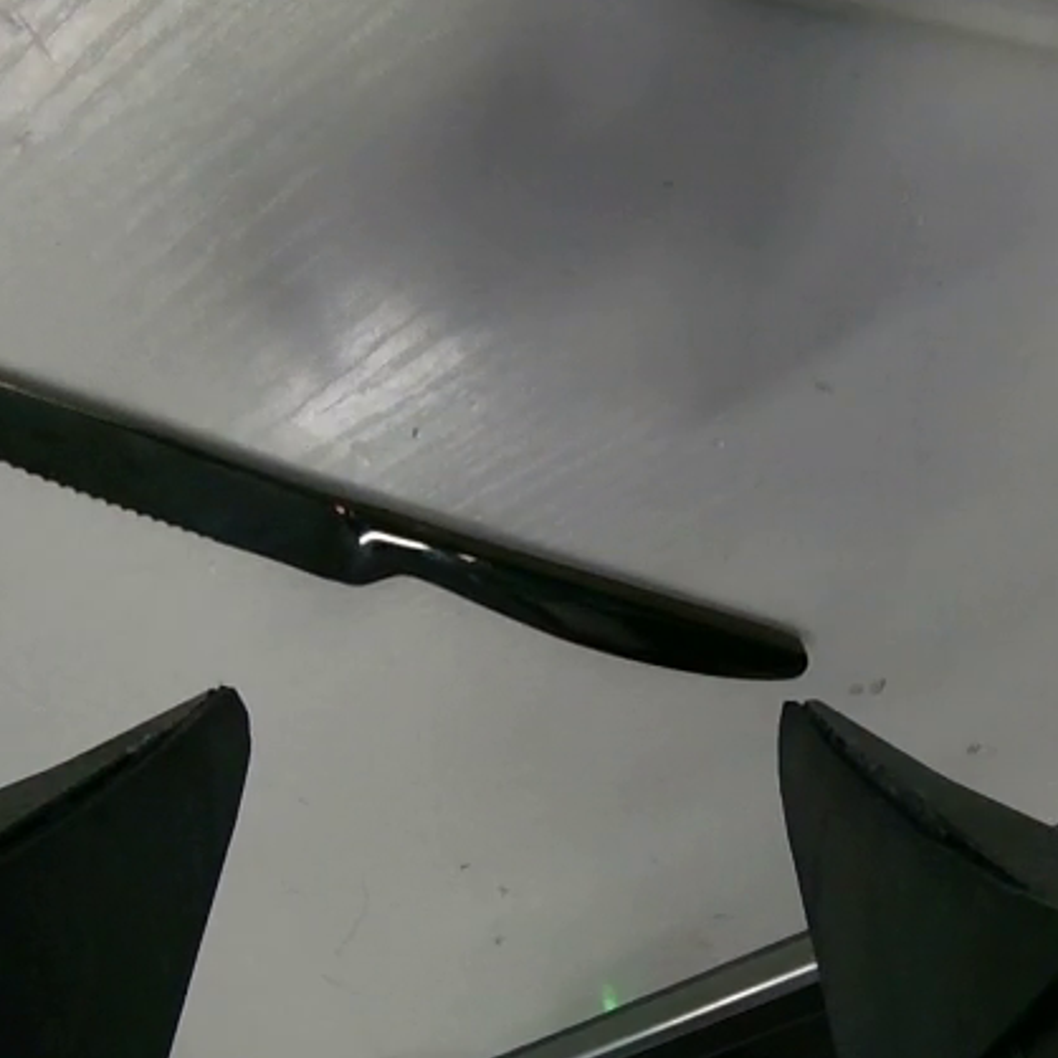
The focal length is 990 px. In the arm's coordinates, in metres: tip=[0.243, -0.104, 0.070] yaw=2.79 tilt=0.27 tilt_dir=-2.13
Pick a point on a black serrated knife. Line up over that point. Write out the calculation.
Black serrated knife: pixel (127, 461)
Going straight down, the gripper lands at: (505, 493)
Gap right in the picture ~ -0.074 m
Gap up in the picture ~ 0.010 m
Picture right, in the arm's axes = (cos(yaw), sin(yaw)) = (cos(2.79), sin(2.79)) = (-0.939, 0.344)
Picture up, in the arm's axes = (-sin(yaw), cos(yaw)) = (-0.344, -0.939)
Move = gap right * picture right + gap up * picture up = -0.074 * (-0.939, 0.344) + 0.010 * (-0.344, -0.939) = (0.066, -0.035) m
New position = tip + move = (0.243, -0.104) + (0.066, -0.035) = (0.309, -0.139) m
Length of the move = sqrt(0.066**2 + (-0.035)**2) = 0.075 m
Lined up to begin with (within 0.02 m)? 0.075 >= 0.02, so no
